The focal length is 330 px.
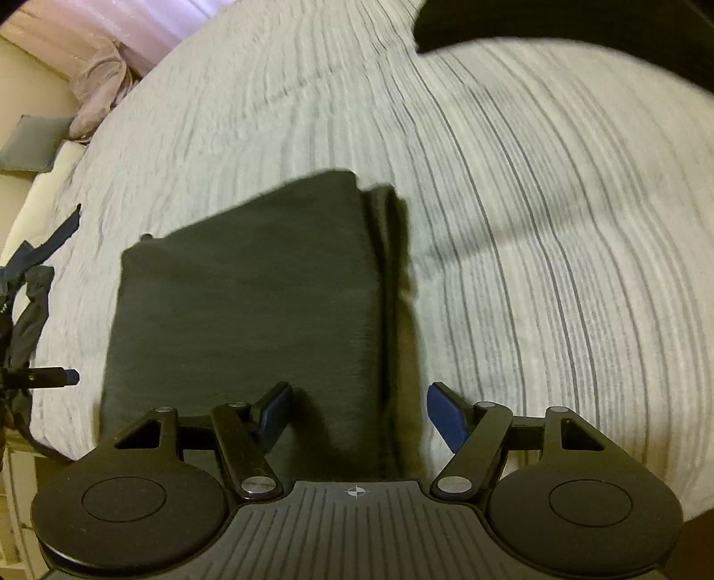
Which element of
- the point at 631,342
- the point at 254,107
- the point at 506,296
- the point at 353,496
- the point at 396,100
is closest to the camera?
the point at 353,496

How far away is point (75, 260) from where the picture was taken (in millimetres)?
597

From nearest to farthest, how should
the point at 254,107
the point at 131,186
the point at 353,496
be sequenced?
the point at 353,496
the point at 254,107
the point at 131,186

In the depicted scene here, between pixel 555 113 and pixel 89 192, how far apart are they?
3.659ft

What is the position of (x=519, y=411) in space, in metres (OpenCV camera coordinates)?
(0.072, 0.048, 0.125)

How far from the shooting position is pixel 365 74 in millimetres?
260

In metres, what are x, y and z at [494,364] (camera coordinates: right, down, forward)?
(0.064, 0.029, 0.138)

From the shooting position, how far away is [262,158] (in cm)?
29.2

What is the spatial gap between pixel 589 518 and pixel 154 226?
0.484 metres

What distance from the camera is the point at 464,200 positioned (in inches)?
6.55

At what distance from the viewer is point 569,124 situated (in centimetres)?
14.0

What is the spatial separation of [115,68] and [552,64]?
2.063 meters

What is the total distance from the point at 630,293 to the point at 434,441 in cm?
11.2

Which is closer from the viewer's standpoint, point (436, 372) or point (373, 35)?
point (436, 372)

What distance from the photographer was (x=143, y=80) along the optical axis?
97.3cm

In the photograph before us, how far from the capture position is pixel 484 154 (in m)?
0.166

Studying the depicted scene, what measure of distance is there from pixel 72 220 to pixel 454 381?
3.763 ft

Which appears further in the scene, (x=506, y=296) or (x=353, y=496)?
(x=506, y=296)

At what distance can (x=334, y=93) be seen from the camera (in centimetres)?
27.4

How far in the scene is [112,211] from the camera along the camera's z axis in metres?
0.535

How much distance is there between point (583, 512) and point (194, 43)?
50.64 inches

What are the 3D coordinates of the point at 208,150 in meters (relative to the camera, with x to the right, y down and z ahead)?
(-0.187, -0.197, 0.372)

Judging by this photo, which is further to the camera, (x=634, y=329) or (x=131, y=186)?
(x=131, y=186)
